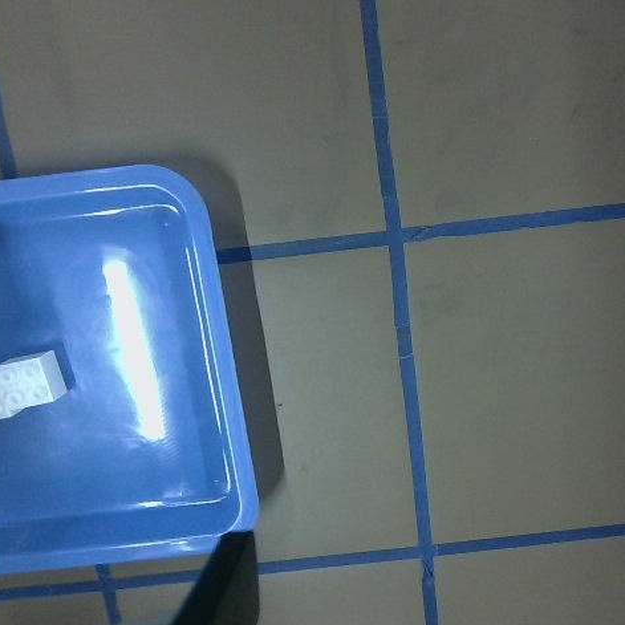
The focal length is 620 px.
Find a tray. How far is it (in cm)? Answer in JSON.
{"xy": [166, 438], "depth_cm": 44.3}
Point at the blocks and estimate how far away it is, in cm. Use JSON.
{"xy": [15, 388], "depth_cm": 41.1}
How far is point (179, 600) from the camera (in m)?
0.477
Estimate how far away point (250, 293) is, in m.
0.421
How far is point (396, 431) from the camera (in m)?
0.447
